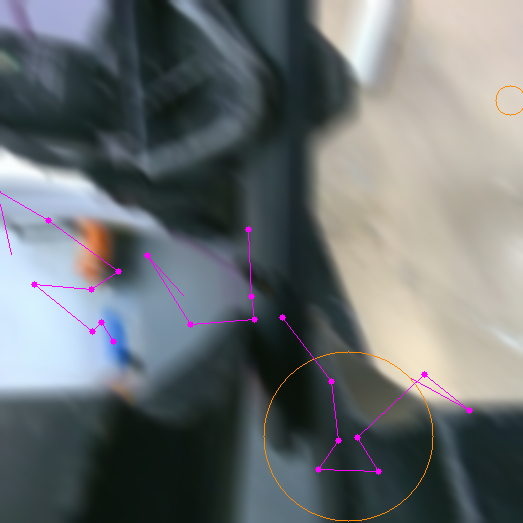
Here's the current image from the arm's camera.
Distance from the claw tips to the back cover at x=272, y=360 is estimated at 31 millimetres.
